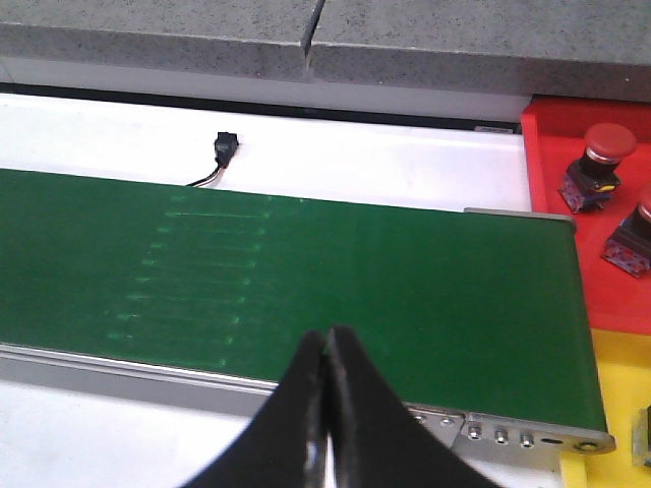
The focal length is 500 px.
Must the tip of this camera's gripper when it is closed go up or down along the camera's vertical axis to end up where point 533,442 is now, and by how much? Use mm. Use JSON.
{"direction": "down", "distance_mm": 86}

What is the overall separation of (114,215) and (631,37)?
469 mm

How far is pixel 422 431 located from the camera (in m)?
0.07

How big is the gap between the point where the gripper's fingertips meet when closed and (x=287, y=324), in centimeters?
20.8

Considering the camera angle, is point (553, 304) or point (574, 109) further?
point (574, 109)

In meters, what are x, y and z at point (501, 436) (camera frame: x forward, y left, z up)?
(0.284, -0.101, -0.115)

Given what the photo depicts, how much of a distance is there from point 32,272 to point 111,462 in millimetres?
142

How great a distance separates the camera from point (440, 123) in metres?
0.53

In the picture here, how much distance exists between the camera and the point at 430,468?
2.46 inches

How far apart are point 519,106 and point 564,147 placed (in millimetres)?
62

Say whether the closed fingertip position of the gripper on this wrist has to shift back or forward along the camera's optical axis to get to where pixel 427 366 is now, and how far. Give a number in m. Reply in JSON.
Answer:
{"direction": "forward", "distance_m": 0.183}

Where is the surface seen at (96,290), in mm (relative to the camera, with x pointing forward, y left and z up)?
(345, 155, -40)

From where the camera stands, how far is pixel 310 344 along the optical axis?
104 millimetres

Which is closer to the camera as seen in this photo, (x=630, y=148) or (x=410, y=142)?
(x=630, y=148)

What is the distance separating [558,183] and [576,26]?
0.14 m

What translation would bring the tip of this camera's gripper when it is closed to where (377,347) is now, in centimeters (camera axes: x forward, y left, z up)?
(19.2, -3.1, -3.9)

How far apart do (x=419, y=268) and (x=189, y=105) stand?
35.9cm

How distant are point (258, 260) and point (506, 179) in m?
0.27

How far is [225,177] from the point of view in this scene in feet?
1.65

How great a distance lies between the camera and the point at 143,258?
0.36 metres

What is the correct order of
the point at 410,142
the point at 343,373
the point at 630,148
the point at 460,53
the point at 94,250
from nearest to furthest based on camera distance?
the point at 343,373 < the point at 94,250 < the point at 630,148 < the point at 460,53 < the point at 410,142

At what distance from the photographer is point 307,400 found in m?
0.08

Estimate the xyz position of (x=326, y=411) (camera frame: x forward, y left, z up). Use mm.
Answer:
(87, -1, -31)

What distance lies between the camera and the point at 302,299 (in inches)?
13.07

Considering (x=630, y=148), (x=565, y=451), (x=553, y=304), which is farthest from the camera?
(x=630, y=148)

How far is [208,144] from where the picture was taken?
1.750 feet

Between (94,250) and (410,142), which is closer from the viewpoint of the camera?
(94,250)
